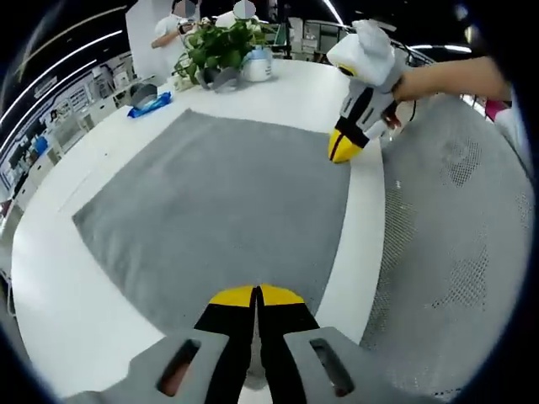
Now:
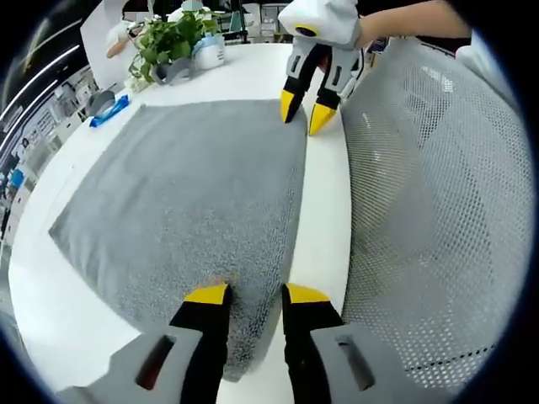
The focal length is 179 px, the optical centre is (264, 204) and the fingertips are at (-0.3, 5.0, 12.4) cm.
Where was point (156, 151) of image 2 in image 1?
[201, 162]
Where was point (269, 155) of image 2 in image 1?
[315, 192]
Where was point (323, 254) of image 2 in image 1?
[351, 291]
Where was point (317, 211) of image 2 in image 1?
[351, 253]
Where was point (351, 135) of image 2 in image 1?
[389, 183]
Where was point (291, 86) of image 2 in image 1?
[341, 125]
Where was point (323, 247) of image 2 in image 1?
[352, 285]
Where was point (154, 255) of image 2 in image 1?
[189, 267]
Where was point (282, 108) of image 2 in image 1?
[330, 144]
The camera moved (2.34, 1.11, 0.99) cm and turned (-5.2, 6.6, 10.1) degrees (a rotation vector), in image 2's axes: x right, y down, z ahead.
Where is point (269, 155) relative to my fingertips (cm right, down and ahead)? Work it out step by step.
Same point in image 1: (315, 192)
Lens distortion: too large to triangulate
Depth ≈ 19.7 cm
Right of the camera ≈ 0.6 cm
Down from the camera ≈ -5.6 cm
From the fingertips = (right, down, depth) − fingertips = (0.6, -5.6, 19.7) − (-0.3, 5.0, 12.4) = (0.9, -10.6, 7.3) cm
Between the fingers? no
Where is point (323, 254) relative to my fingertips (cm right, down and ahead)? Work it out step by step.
Same point in image 1: (351, 291)
Lens distortion: too large to triangulate
Depth ≈ 13.4 cm
Right of the camera ≈ 4.8 cm
Down from the camera ≈ 4.0 cm
From the fingertips = (right, down, depth) − fingertips = (4.8, 4.0, 13.4) − (-0.3, 5.0, 12.4) = (5.1, -1.0, 1.0) cm
Between the fingers? no
